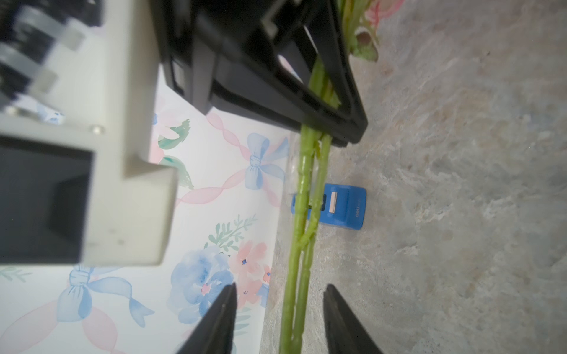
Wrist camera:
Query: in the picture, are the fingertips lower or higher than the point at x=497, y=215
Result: lower
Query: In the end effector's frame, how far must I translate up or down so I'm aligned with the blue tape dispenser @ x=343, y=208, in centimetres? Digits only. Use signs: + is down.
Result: 5.3
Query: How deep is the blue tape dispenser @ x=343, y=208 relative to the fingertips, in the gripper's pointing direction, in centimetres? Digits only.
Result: 14.2
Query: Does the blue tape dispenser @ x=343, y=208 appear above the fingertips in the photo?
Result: yes
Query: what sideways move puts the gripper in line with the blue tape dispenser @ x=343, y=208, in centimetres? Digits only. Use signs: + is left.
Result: -7.9
